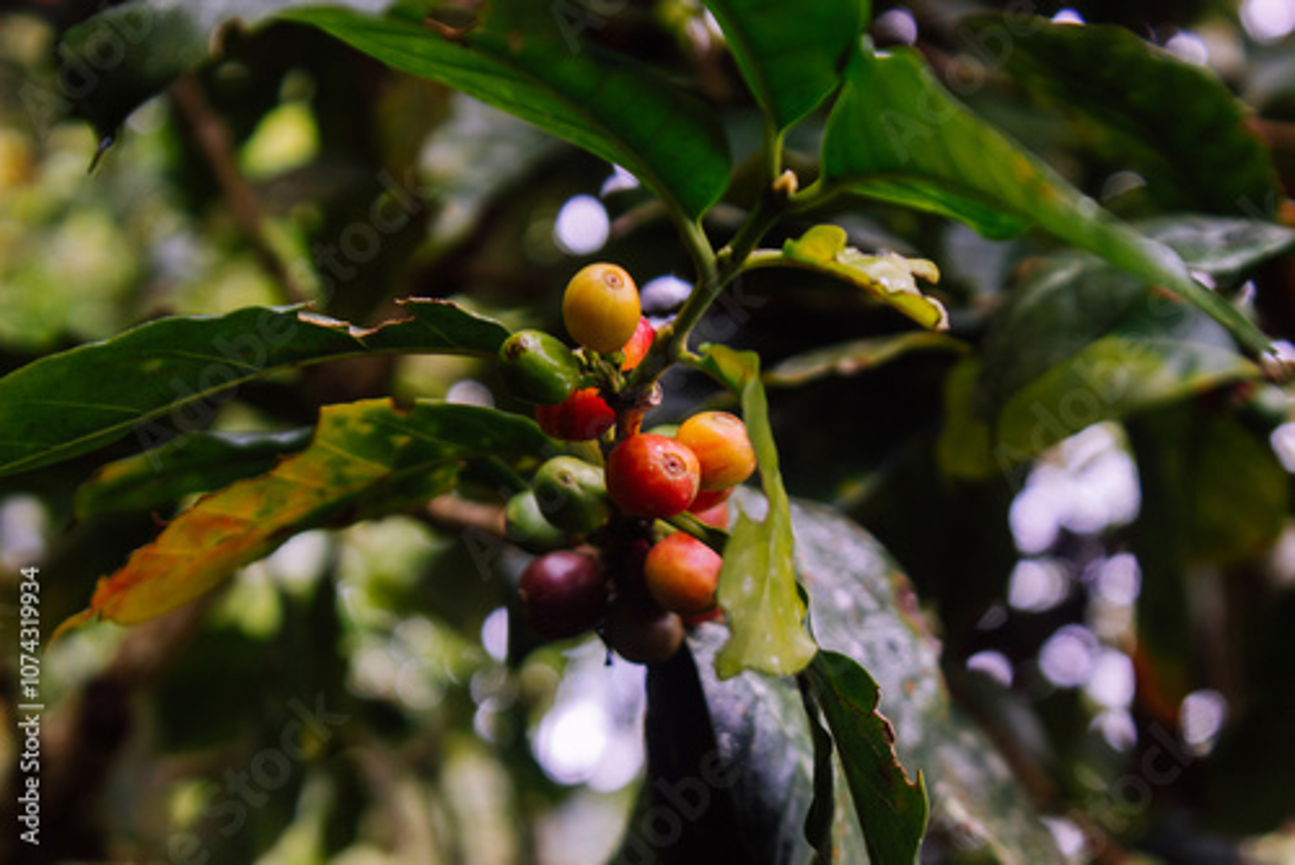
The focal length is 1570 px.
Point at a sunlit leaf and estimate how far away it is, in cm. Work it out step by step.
Pixel: (312, 498)
Endpoints: (94, 596), (529, 420)
Apparent size = √((529 − 94)² + (596 − 420)²) = 469 px
Physical size ≈ 7.7 cm
Depth = focal length × physical size ÷ apparent size = 1570 × 7.7 ÷ 469 = 25.8 cm
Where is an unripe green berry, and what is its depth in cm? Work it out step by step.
Pixel: (571, 493)
Endpoints: (545, 464), (599, 524)
Apparent size = √((599 − 545)² + (524 − 464)²) = 81 px
Physical size ≈ 1.3 cm
Depth = focal length × physical size ÷ apparent size = 1570 × 1.3 ÷ 81 = 25.2 cm
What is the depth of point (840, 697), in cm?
22.9
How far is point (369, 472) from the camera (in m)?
0.258
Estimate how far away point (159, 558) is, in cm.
25.3
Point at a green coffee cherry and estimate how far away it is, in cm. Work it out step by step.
Pixel: (540, 369)
Endpoints: (503, 345), (573, 389)
Apparent size = √((573 − 503)² + (389 − 345)²) = 83 px
Physical size ≈ 1.2 cm
Depth = focal length × physical size ÷ apparent size = 1570 × 1.2 ÷ 83 = 22.7 cm
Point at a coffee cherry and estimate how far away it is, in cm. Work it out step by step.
Pixel: (651, 475)
Endpoints: (607, 470), (698, 483)
Apparent size = √((698 − 607)² + (483 − 470)²) = 92 px
Physical size ≈ 1.4 cm
Depth = focal length × physical size ÷ apparent size = 1570 × 1.4 ÷ 92 = 23.9 cm
